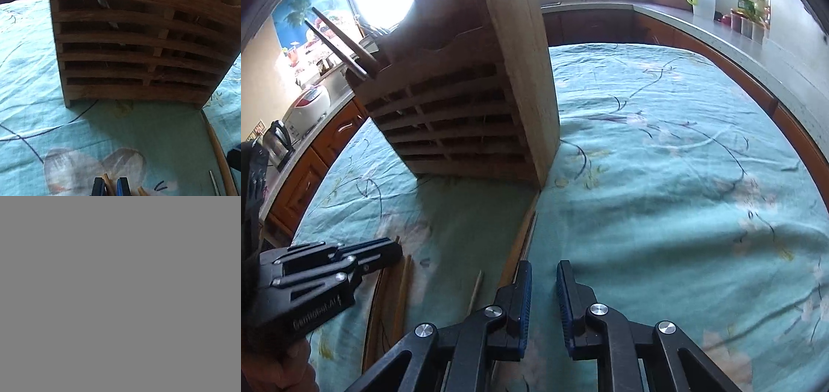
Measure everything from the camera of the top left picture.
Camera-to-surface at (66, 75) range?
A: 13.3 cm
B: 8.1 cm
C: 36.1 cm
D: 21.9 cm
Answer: A
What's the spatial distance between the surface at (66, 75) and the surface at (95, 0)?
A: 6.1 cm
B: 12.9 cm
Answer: A
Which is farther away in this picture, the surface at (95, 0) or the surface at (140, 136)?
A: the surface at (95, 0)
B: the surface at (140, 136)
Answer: B
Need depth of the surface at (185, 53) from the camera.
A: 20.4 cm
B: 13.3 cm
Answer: B
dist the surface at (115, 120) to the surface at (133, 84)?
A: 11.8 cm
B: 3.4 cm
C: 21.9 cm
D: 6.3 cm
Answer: B
